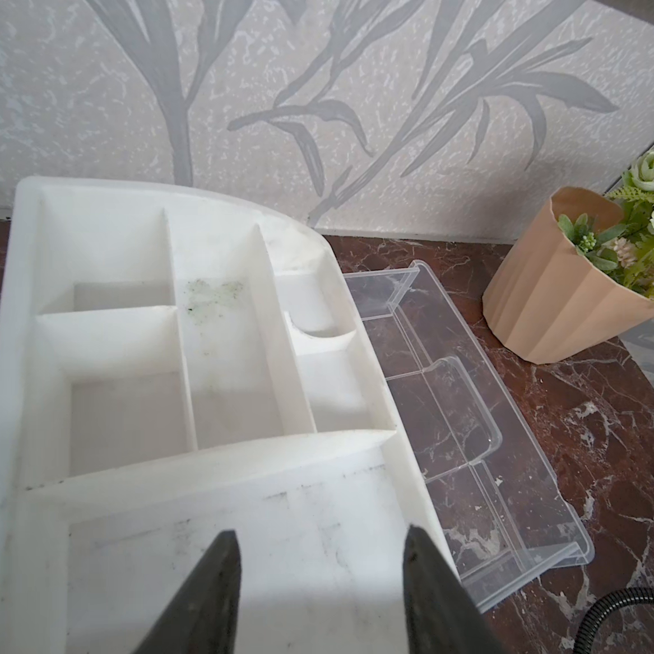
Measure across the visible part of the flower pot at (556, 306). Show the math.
Real size ≈ 18.3 cm
Edge pixels: (533, 219), (590, 346)
Size in the image = √((590 - 533)² + (346 - 219)²) = 139 px
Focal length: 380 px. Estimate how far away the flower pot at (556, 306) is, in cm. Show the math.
Distance = focal length · real size / size in the image = 380 · 18.3 / 139 = 50.0 cm
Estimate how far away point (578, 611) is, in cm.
41.4
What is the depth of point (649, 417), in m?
0.614
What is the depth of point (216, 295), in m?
0.240
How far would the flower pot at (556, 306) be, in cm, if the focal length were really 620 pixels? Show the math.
Distance = focal length · real size / size in the image = 620 · 18.3 / 139 = 81.6 cm
